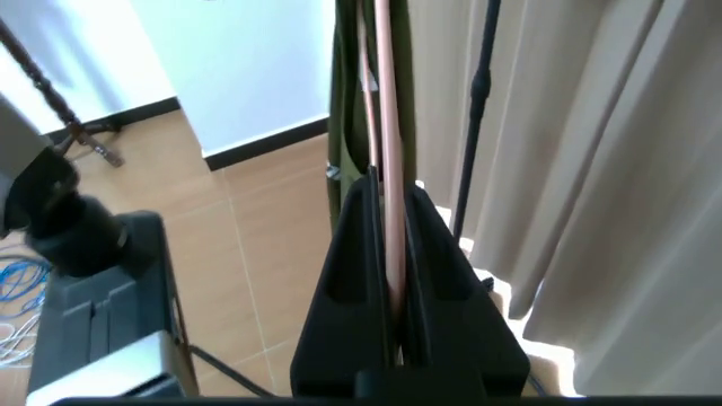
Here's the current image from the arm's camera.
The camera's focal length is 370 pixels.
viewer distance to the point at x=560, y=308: 100.1 centimeters
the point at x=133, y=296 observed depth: 42.7 centimeters
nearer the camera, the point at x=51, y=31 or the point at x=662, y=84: the point at x=662, y=84
